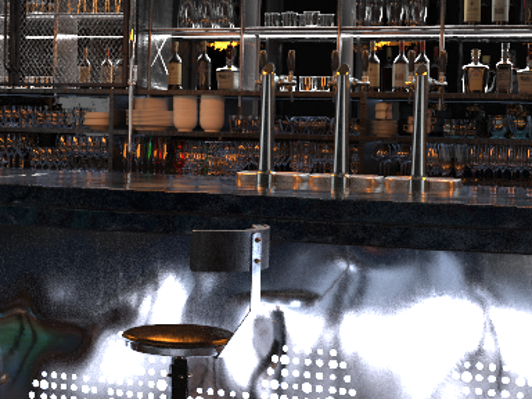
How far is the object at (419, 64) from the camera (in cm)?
687.7
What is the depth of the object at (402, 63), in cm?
694.2
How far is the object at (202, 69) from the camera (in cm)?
730.9
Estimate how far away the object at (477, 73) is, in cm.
676.4
